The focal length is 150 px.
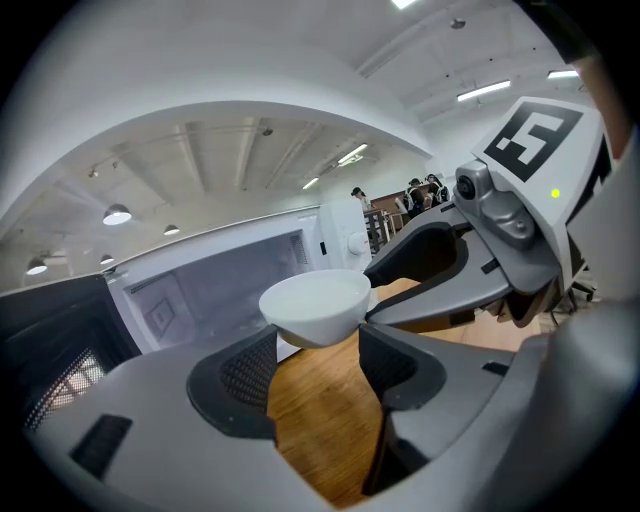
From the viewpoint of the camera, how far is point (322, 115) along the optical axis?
1277mm

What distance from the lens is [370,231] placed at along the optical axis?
188.3 centimetres

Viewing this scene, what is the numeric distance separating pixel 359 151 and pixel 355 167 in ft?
4.264

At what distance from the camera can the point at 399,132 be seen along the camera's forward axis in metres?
2.088

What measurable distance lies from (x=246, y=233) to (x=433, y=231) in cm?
21.9

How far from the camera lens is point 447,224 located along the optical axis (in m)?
0.100

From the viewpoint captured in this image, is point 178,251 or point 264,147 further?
point 264,147

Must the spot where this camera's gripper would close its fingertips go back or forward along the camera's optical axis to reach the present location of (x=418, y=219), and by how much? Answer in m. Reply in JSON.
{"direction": "forward", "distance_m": 0.023}

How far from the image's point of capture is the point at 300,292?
11.9 cm

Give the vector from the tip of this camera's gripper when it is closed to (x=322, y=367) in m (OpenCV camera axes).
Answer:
(-0.002, 0.138, 0.109)

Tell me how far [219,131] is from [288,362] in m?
3.811

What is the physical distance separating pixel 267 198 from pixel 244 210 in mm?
917

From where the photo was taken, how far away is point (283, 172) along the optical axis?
4.353 meters

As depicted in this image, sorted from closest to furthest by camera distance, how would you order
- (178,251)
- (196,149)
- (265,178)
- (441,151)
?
1. (178,251)
2. (196,149)
3. (441,151)
4. (265,178)

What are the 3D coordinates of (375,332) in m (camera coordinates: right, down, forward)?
(0.031, 0.043, 0.074)

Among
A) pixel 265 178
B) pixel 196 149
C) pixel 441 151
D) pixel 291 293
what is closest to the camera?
pixel 291 293

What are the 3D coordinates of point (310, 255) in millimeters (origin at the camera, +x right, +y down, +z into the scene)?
(-14, 2, 259)

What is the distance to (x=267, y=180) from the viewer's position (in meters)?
4.672

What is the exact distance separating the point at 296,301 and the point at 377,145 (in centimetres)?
546.6

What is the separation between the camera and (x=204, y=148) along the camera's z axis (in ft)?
7.882

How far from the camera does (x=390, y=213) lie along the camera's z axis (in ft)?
14.863

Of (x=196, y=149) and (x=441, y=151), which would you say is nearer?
(x=196, y=149)

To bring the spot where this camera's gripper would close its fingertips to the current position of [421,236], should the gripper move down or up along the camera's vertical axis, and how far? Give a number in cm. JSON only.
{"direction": "up", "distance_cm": 7.0}

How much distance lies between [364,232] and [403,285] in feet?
0.718

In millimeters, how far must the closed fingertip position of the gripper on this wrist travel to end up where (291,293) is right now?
38

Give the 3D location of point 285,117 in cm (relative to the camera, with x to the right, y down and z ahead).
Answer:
(-32.8, -135.3, 116.9)

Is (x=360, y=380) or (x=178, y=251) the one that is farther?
(x=360, y=380)
